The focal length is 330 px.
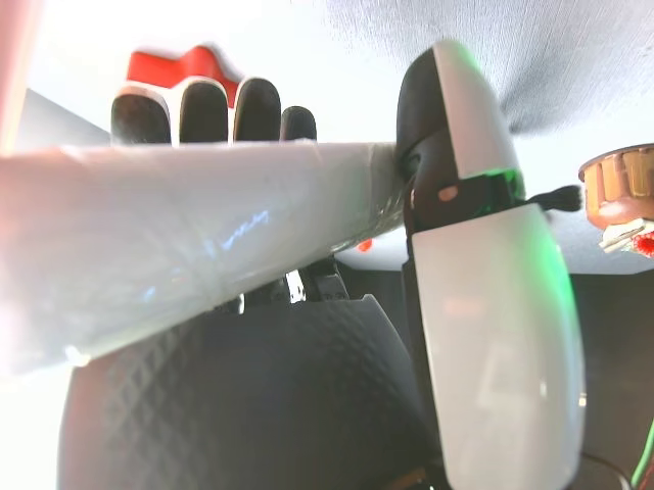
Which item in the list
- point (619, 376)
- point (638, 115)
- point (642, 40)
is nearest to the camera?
point (642, 40)

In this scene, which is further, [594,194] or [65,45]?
[594,194]

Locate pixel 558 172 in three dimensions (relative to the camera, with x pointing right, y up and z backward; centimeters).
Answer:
(17.7, 7.1, -24.4)

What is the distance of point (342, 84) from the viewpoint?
0.175 m

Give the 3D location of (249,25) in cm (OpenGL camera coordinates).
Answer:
(-3.5, 10.6, -14.0)

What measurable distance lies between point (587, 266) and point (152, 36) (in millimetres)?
713

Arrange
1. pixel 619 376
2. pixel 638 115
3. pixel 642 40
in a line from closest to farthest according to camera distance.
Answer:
pixel 642 40 < pixel 638 115 < pixel 619 376

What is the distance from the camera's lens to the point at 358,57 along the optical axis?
154mm

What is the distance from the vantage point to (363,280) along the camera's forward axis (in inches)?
32.19

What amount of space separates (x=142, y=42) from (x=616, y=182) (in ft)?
0.954

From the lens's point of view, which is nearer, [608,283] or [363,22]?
[363,22]

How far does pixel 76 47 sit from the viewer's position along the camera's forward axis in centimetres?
15.6

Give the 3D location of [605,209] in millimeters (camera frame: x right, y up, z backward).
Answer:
(189, 37, -213)

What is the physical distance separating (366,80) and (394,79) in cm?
1.5

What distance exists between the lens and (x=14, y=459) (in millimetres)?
250

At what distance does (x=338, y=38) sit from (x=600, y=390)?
2.594 feet

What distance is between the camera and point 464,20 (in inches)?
5.05

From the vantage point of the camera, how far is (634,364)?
58.9cm

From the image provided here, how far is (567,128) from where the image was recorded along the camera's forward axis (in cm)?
19.0

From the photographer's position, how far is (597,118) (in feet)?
0.582

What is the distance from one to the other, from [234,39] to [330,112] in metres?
0.071

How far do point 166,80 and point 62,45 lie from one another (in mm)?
56

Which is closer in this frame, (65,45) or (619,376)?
(65,45)
